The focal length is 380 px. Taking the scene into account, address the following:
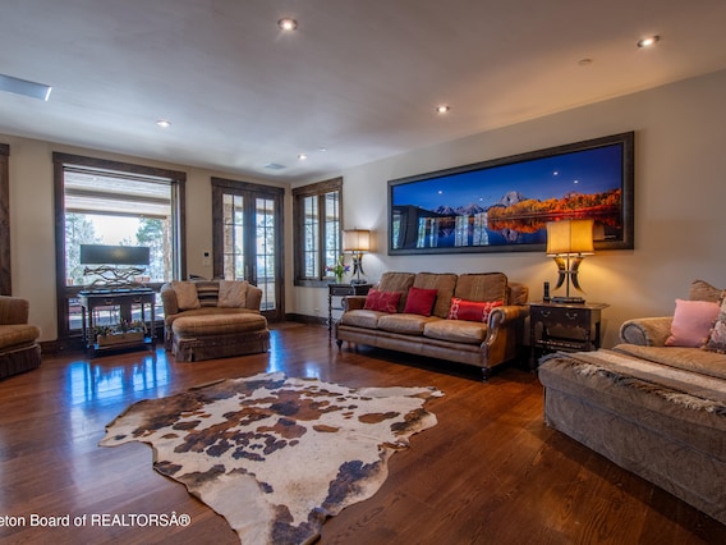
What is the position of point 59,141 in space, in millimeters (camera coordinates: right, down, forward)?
(-3880, -1674, 4736)

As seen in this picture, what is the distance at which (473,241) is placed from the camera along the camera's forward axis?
477cm

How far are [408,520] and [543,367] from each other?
148 cm

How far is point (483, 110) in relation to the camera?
4039 mm

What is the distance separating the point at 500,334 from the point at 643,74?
99.7 inches

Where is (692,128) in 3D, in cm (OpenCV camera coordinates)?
(281, -123, 339)

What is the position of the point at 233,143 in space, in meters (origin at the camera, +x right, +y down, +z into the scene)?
(-1.70, -1.68, 4.94)

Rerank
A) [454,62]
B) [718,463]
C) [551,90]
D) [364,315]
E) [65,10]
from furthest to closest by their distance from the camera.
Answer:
[364,315] > [551,90] > [454,62] > [65,10] > [718,463]

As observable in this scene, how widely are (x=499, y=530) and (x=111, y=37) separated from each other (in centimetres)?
365

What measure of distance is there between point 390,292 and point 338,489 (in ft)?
10.6

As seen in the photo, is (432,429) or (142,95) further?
(142,95)

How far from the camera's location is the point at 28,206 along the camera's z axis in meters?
4.59

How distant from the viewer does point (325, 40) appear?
2675mm

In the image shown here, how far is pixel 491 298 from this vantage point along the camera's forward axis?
4213mm

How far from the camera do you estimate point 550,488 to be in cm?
194

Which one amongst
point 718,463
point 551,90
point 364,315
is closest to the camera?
point 718,463

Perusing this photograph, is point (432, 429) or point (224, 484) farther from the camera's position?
point (432, 429)

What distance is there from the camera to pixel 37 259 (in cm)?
466

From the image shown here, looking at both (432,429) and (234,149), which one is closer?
(432,429)

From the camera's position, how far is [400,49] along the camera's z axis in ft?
9.27

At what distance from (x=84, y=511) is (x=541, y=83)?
4.33 m

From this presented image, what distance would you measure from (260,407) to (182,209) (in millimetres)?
4112

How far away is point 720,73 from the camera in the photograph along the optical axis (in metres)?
3.27
